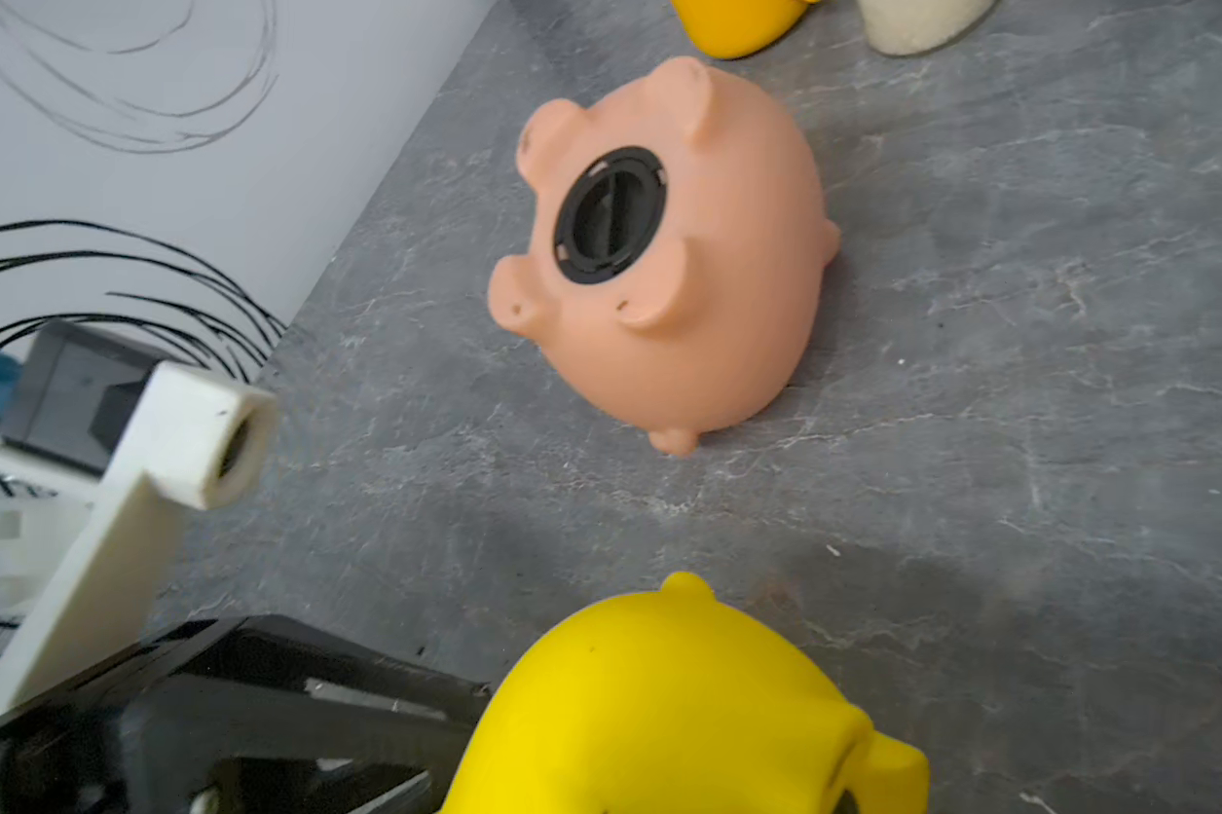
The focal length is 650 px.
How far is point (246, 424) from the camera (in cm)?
17.7
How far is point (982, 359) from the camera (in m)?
0.227
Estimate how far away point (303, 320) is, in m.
0.511
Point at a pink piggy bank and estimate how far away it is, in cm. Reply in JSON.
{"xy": [689, 280], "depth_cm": 17.7}
